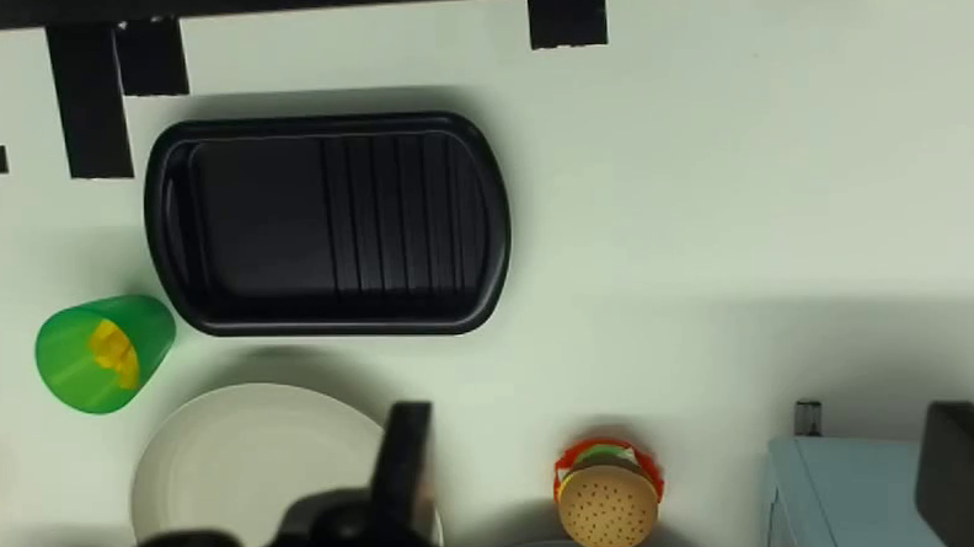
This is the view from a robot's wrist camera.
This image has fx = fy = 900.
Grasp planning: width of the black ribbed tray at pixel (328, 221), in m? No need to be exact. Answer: Around 0.15 m.
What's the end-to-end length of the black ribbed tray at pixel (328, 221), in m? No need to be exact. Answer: Around 0.26 m.
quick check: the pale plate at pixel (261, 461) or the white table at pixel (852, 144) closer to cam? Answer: The white table.
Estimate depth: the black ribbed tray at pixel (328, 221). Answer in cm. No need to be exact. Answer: Around 64 cm.
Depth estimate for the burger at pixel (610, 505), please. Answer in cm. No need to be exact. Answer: Around 62 cm.
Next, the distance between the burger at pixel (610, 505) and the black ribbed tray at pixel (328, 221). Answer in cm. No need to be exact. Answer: Around 28 cm.
